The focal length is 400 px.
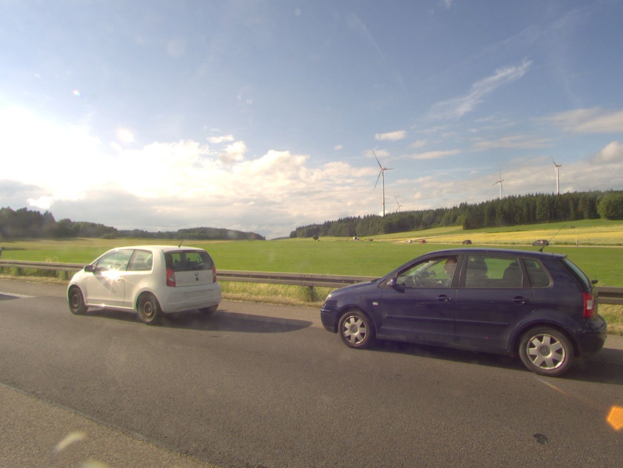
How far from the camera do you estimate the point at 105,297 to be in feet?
27.4

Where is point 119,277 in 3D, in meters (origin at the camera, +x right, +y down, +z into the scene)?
(-3.81, 0.83, 8.11)

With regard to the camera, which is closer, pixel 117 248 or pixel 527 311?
pixel 527 311

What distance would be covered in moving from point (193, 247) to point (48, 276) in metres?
12.2

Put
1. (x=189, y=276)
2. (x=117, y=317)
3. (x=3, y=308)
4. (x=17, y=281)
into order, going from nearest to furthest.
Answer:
1. (x=189, y=276)
2. (x=117, y=317)
3. (x=3, y=308)
4. (x=17, y=281)

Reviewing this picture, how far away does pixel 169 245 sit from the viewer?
827 centimetres

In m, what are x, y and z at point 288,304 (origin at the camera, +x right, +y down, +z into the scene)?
(-0.58, 1.72, 10.14)

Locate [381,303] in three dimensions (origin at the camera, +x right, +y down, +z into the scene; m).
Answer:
(0.98, 0.92, 5.55)

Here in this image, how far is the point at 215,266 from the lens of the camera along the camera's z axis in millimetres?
8616

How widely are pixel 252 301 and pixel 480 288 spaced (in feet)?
21.8

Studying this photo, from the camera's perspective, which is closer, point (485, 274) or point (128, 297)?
point (485, 274)

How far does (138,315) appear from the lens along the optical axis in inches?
339

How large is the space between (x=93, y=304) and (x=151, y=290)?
1915 millimetres

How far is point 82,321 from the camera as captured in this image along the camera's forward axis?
7.98m

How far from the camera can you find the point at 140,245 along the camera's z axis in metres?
8.33

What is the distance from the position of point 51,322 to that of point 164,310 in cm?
229

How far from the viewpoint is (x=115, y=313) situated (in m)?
8.97

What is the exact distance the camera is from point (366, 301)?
566 centimetres

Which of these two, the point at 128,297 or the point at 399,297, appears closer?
the point at 399,297

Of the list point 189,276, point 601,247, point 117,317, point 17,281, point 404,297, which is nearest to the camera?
point 404,297

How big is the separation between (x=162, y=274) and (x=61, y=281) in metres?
10.8

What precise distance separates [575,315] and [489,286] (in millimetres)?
1419

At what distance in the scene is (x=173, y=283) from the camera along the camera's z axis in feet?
25.2
